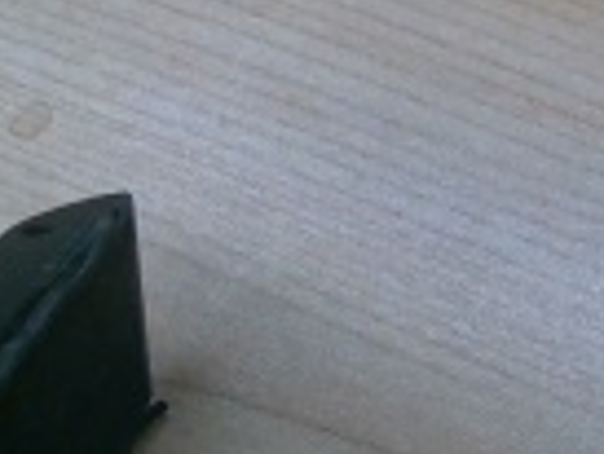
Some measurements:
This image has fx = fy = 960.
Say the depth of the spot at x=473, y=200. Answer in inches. It's about 4.4 inches away.
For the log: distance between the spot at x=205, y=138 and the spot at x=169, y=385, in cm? Just about 3.1 centimeters.
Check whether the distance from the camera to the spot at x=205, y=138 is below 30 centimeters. yes
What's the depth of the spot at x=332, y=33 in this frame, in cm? Depth: 12.4 centimeters.
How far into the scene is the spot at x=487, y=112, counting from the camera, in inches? The spot at x=487, y=112 sits about 4.6 inches away.
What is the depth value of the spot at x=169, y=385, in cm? About 10.6 centimeters from the camera.
